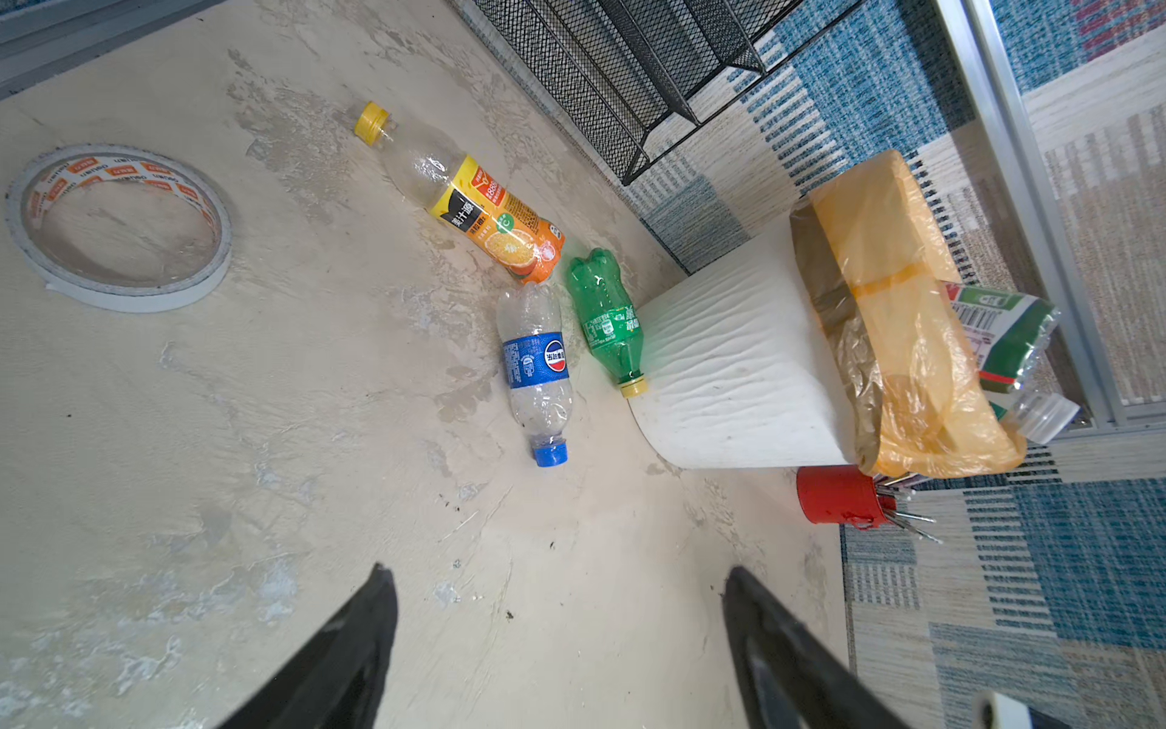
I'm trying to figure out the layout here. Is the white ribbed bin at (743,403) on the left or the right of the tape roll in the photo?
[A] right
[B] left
[A] right
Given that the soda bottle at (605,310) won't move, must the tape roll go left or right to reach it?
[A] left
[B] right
[B] right
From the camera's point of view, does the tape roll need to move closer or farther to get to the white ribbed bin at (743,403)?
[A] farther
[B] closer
[A] farther
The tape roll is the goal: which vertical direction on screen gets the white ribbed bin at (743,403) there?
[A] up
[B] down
[A] up
